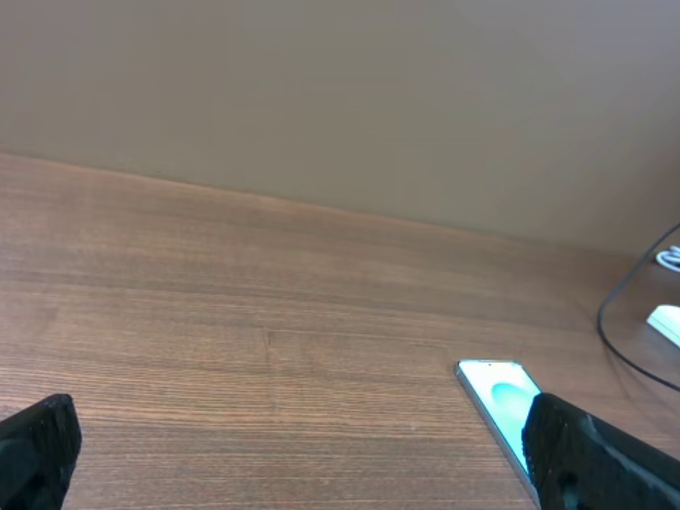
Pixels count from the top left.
<question>Robot, is the phone at x=497, y=383 under 0.22 meters from your finger tips?</question>
<answer>No</answer>
